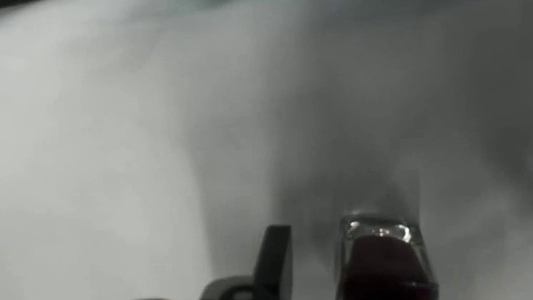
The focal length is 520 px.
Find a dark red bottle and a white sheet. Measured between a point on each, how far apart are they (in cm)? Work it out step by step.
Dark red bottle: pixel (386, 288), depth: about 13.6 cm
White sheet: pixel (74, 232), depth: about 18.2 cm
Difference across the image: about 10.4 cm
Depth difference = 18.2 - 13.6 = 4.6 cm
Distance = sqrt(difference across the image^2 + depth difference^2) = sqrt(10.4^2 + 4.6^2) = 11.4 cm
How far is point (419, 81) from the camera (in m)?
0.166
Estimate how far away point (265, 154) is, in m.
0.173
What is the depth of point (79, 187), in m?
0.178
